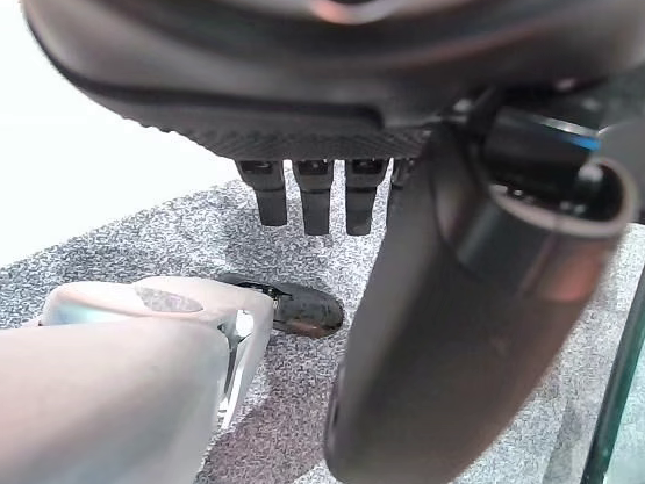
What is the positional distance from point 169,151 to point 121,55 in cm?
48.4

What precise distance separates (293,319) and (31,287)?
329 mm

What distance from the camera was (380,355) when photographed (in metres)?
0.070

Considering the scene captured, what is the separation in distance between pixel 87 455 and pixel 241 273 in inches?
16.03

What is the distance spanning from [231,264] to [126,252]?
13.5 centimetres

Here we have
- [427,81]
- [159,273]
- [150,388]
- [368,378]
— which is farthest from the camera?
[159,273]

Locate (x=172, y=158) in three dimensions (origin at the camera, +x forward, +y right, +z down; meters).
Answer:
(0.490, -0.206, -0.114)

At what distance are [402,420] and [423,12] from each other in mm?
73

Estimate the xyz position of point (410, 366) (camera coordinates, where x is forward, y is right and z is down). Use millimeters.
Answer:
(67, 17, 24)

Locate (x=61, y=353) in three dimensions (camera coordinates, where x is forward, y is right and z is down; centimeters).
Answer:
(10.0, -7.4, 3.2)

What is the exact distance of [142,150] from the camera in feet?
1.592

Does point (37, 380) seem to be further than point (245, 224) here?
No

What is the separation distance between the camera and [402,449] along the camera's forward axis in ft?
0.259

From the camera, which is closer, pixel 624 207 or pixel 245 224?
pixel 624 207

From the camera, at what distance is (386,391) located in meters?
0.072

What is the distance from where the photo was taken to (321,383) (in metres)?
0.488

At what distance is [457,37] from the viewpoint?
0.047 meters

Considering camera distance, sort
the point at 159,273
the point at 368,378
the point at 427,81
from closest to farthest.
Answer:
1. the point at 427,81
2. the point at 368,378
3. the point at 159,273

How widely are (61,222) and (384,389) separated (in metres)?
0.525

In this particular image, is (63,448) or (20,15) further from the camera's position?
(20,15)

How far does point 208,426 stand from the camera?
0.501 ft

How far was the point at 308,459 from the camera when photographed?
47.3cm

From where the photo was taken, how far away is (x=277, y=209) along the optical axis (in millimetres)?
169
